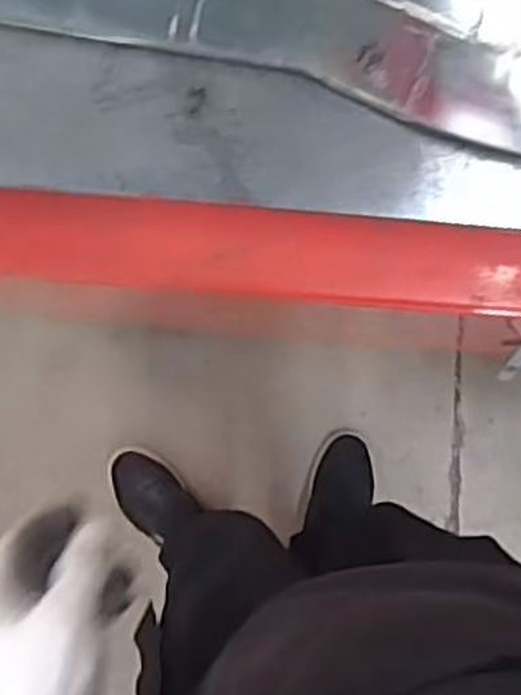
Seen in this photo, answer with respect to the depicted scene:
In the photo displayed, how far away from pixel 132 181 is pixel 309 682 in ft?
0.886

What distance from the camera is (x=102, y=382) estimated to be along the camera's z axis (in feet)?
4.284

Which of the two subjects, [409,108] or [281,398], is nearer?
[409,108]

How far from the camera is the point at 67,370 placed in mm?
1295

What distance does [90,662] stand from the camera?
17.16 inches

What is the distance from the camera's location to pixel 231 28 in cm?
45.3

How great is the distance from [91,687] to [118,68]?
0.327 meters

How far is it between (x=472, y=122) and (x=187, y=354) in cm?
91.0

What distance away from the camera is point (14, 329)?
4.194 feet

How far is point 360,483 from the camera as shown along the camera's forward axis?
4.336 ft

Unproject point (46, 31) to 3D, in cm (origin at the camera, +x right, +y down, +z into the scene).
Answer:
(-11.5, -17.2, 45.5)

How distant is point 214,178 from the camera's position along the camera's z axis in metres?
0.461

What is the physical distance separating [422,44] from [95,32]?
0.583 ft

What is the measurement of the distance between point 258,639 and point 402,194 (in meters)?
0.260

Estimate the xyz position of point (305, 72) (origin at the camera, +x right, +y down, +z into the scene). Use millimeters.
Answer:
(25, -151, 454)

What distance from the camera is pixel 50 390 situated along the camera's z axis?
1291 millimetres

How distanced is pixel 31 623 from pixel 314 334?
924mm

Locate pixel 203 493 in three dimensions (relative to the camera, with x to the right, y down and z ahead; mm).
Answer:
(-86, 224, 1322)

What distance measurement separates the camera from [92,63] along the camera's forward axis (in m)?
0.458
